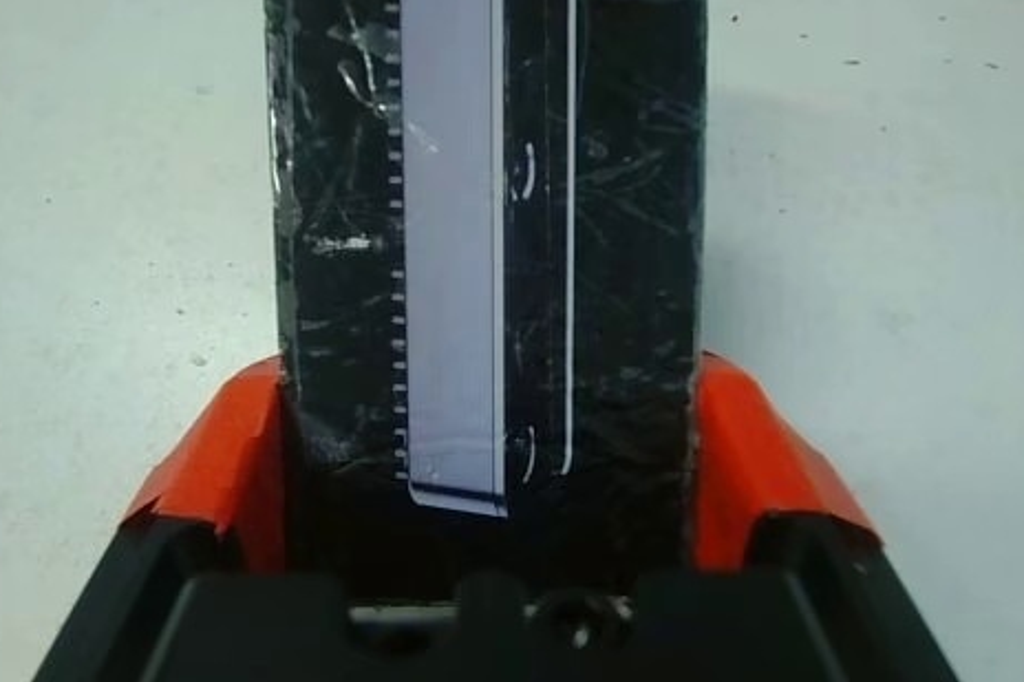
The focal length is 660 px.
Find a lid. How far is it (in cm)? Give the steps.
Position in the image: (491, 137)
Edge pixels: (276, 224), (700, 224)
Apparent span = 700 - 276 = 424 px
True span ≈ 6.1 cm
Distance = focal length * true span / apparent span = 660 * 6.1 / 424 = 9.5 cm
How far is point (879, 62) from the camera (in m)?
0.17
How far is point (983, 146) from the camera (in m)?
0.16
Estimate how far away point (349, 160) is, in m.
0.09
